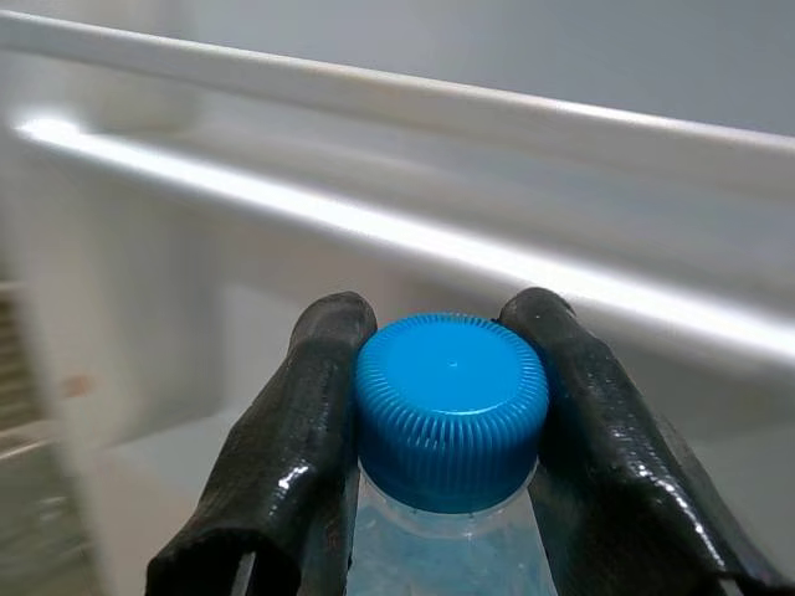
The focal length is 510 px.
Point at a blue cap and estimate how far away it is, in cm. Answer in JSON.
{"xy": [451, 385], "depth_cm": 7.1}
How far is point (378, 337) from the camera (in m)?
0.08
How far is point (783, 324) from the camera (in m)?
0.13
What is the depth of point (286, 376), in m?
0.07
